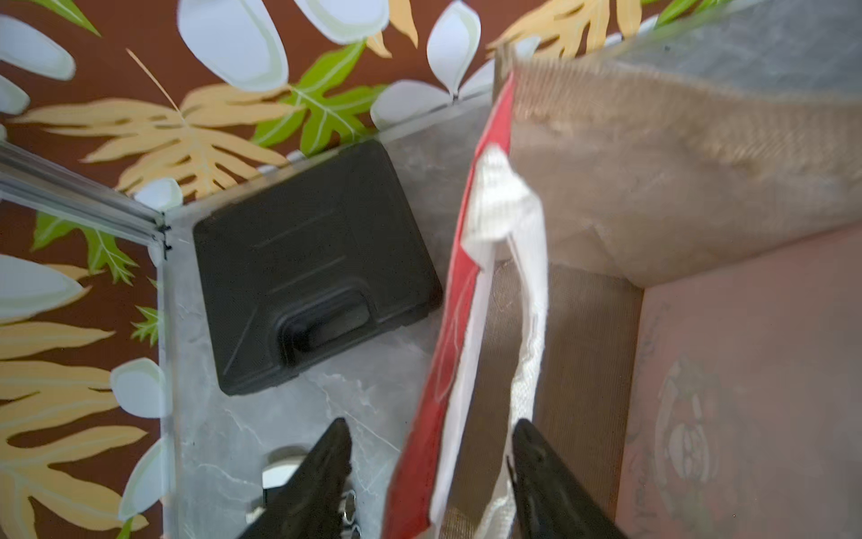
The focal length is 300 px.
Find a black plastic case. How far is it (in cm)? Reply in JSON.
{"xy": [315, 264], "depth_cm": 30.0}
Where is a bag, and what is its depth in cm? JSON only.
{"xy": [671, 176], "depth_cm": 15.4}
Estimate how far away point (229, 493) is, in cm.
32.4
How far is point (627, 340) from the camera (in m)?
0.304
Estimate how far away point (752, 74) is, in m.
0.353
